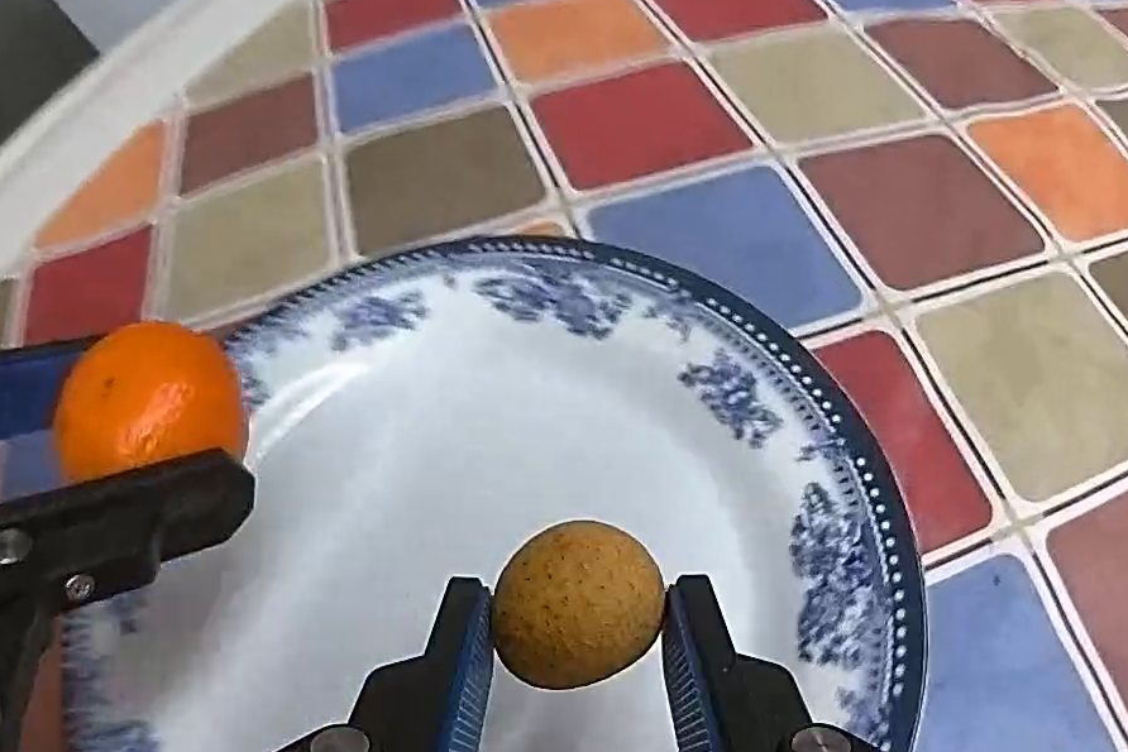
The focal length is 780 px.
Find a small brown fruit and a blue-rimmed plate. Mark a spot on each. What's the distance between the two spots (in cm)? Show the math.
Small brown fruit: pixel (582, 589), depth ≈ 10.9 cm
Blue-rimmed plate: pixel (449, 401), depth ≈ 21.3 cm
Gap across the image ≈ 4.4 cm
Depth gap = 21.3 - 10.9 = 10.4 cm
Distance = sqrt(gap across the image^2 + depth gap^2) = sqrt(4.4^2 + 10.4^2) = 11.3 cm
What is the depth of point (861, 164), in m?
0.255
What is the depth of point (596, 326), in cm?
21.6
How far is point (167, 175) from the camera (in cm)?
30.3
